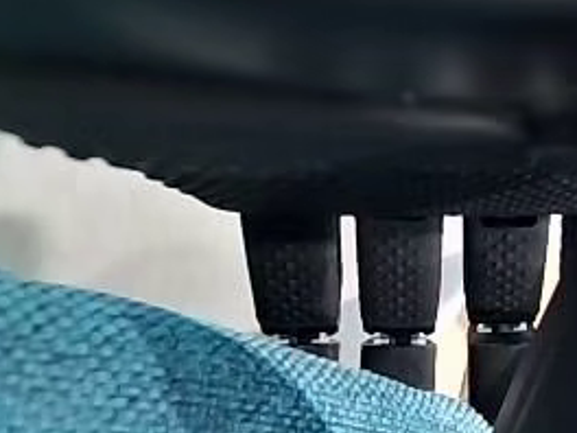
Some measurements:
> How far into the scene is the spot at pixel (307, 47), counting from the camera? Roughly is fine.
~0.06 metres
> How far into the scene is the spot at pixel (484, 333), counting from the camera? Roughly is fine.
~0.14 metres
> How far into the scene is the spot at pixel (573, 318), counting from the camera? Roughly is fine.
~0.06 metres
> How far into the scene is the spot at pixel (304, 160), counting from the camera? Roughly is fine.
~0.07 metres
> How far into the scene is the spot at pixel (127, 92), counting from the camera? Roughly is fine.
~0.07 metres
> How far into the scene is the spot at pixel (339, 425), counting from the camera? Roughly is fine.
~0.08 metres
